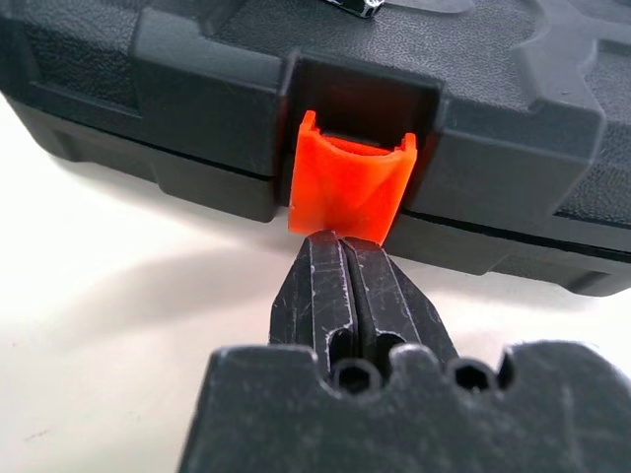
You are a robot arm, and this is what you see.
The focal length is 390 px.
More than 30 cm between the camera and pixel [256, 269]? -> no
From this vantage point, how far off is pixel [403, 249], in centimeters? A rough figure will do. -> around 12 cm
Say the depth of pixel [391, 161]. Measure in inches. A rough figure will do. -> around 3 in
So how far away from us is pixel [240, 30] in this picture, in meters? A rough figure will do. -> around 0.09 m
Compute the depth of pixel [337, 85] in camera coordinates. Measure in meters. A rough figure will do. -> around 0.09 m
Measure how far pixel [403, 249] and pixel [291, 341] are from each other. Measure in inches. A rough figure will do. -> around 3 in
